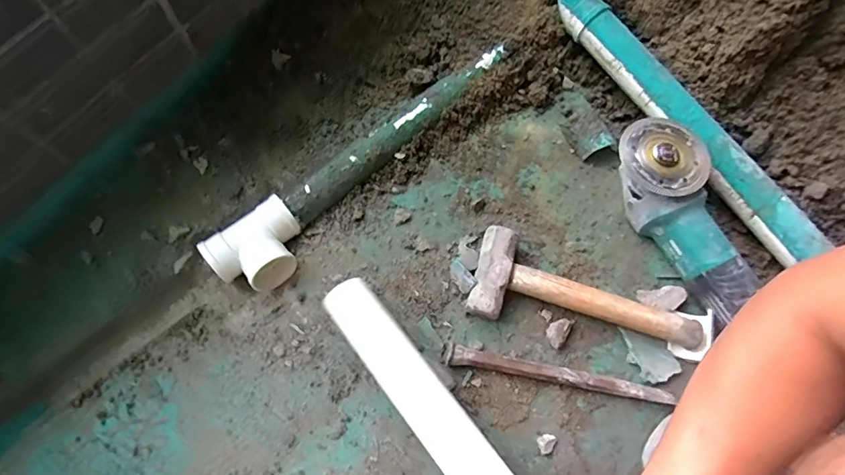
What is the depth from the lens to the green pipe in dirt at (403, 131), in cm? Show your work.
Opposite edges: (291, 213), (504, 51)
Actual span across the view ≈ 35.2 cm
Span in the image = √((504 - 291)² + (213 - 51)²) = 268 px
Focal length ≈ 460 px
Depth = focal length · actual span / span in the image = 460 · 35.2 / 268 = 60.4 cm
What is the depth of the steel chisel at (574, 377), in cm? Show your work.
Opposite edges: (443, 352), (676, 403)
Actual span across the view ≈ 26.0 cm
Span in the image = √((676 - 443)² + (403 - 352)²) = 239 px
Depth = focal length · actual span / span in the image = 460 · 26.0 / 239 = 50.0 cm
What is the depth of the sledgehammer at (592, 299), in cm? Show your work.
Opposite edges: (474, 275), (704, 334)
Actual span across the view ≈ 26.9 cm
Span in the image = √((704 - 474)² + (334 - 275)²) = 237 px
Depth = focal length · actual span / span in the image = 460 · 26.9 / 237 = 52.2 cm
